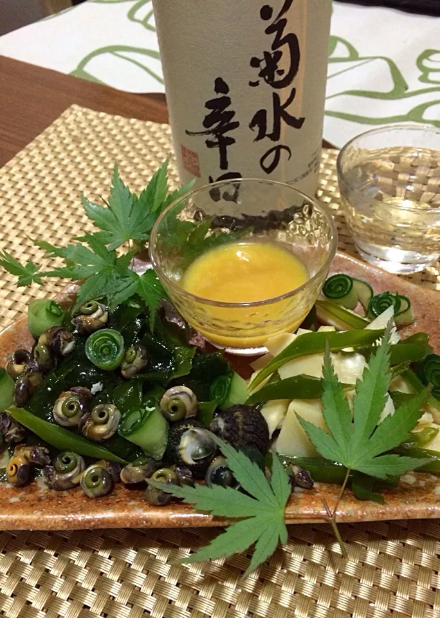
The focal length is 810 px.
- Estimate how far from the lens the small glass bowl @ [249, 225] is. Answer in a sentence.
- It's 39.5 cm away.
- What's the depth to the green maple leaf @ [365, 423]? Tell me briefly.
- Maybe 29.8 cm.
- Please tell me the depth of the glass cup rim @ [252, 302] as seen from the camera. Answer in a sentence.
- The depth is 32.6 cm.
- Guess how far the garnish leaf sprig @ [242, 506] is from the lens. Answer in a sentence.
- Its depth is about 28.7 cm.
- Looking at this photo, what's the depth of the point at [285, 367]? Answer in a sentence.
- It's 33.0 cm away.
